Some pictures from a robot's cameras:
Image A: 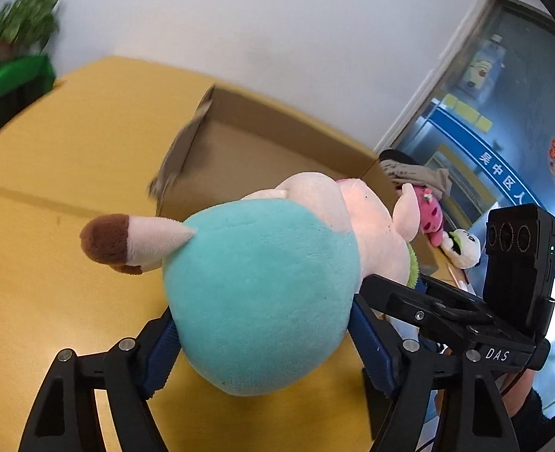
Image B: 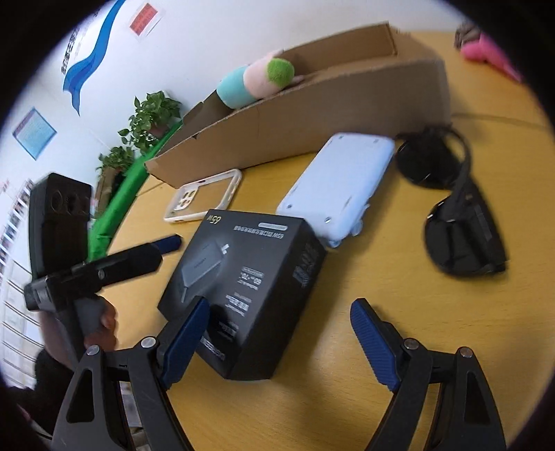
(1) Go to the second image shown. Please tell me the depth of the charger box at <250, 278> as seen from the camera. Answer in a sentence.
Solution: It's roughly 119 millimetres from the lens.
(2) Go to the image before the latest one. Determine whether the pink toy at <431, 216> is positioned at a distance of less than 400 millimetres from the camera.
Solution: no
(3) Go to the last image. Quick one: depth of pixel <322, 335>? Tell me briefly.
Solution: About 124 millimetres.
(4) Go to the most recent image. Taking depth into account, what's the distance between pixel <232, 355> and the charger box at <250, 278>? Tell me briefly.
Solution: About 45 millimetres.
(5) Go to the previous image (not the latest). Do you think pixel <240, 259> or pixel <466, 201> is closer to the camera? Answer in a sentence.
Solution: Pixel <240, 259> is in front.
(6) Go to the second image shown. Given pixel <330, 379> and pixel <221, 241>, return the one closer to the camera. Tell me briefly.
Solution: Pixel <330, 379>, by the look of it.
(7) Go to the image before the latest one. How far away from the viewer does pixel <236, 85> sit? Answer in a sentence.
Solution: Its depth is about 838 millimetres.
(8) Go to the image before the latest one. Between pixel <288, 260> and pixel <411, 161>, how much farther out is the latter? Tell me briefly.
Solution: Around 844 millimetres deeper.
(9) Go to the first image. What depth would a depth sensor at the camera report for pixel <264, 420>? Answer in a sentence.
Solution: Its depth is about 167 millimetres.
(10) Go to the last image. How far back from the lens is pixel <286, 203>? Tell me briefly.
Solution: Close to 162 millimetres.
